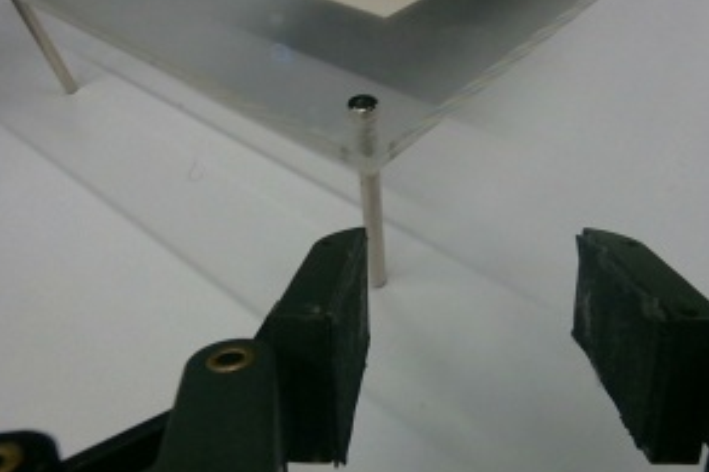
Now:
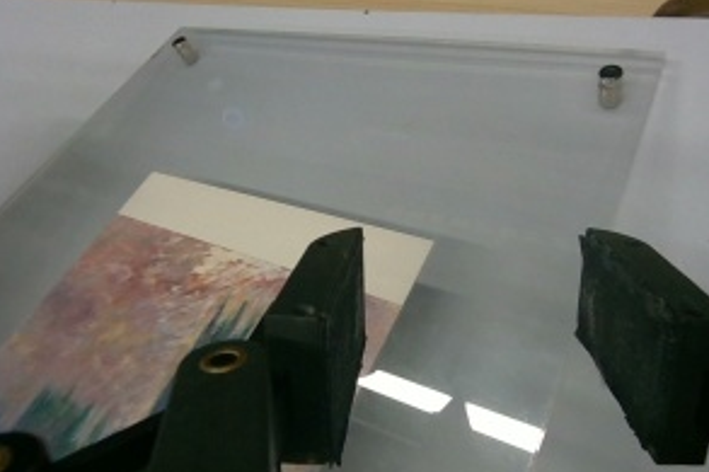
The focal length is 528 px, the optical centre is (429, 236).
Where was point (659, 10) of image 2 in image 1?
out of view
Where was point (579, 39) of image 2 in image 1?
out of view
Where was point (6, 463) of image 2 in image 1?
on the gripper
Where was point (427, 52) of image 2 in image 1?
out of view
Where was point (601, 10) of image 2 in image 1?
out of view
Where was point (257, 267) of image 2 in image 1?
out of view
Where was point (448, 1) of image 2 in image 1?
out of view
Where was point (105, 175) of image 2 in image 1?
out of view
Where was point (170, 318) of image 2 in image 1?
out of view
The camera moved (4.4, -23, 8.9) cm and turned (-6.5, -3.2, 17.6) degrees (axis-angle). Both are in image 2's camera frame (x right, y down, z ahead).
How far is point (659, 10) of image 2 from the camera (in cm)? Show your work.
Match in image 1: out of view, so can't triangulate
Depth ≈ 22.4 cm
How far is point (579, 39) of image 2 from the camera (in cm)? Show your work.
Match in image 1: out of view, so can't triangulate
Depth ≈ 20.0 cm
